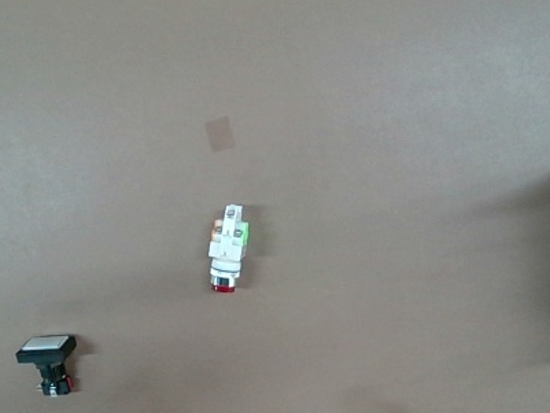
Query: What distance is the spot at pixel (x=229, y=11) from the camera at? Tell me briefly.
Result: Roughly 0.513 m.
Query: How far does the spot at pixel (x=399, y=375) lie from the point of view of this shot? Tell me briefly.
Result: Around 0.523 m.
Query: How far is the spot at pixel (x=332, y=13) located from the spot at pixel (x=316, y=275)? Tell me briefly.
Result: Estimated: 0.246 m.
Query: Can you tell how far the spot at pixel (x=332, y=13) is from the camera? Tell me briefly.
Result: 0.506 m or so.
